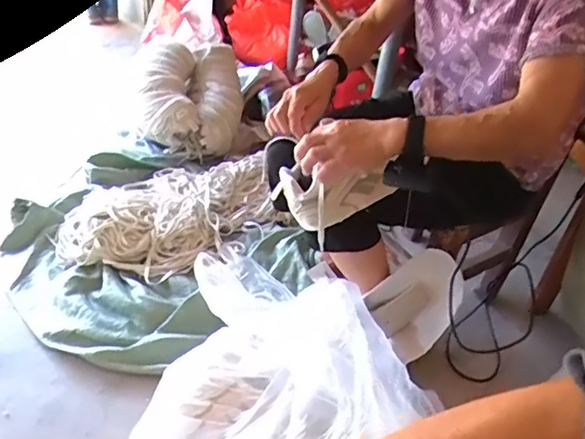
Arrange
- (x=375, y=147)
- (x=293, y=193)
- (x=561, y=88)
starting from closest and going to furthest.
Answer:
(x=561, y=88)
(x=375, y=147)
(x=293, y=193)

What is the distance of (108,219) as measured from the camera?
1.13 m

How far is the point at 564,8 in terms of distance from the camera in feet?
2.13

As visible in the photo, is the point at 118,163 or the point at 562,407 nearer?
the point at 562,407

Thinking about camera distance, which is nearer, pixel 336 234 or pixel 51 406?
pixel 336 234

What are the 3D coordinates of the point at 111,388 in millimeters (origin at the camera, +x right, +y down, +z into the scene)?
(-299, 280, 938)

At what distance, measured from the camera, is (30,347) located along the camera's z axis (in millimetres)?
995

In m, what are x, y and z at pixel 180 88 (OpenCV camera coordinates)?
(-0.272, -0.316, 1.374)

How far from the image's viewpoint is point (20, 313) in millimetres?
1039

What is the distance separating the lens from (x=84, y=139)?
1452 millimetres

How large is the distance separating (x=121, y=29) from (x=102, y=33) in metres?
0.07

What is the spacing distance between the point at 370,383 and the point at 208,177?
69.8cm

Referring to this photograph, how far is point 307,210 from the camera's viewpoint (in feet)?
2.61

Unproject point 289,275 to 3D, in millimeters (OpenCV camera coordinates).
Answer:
(-6, 107, 1071)

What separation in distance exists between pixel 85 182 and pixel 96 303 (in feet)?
1.25

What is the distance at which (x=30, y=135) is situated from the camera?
4.940 ft

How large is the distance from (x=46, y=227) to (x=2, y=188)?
0.21 m

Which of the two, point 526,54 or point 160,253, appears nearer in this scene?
point 526,54

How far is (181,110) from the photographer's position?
1.33 meters

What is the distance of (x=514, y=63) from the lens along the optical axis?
0.69m

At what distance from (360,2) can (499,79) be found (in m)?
0.96

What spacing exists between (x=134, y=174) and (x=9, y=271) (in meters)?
0.34

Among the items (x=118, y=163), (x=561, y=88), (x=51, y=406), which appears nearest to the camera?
(x=561, y=88)
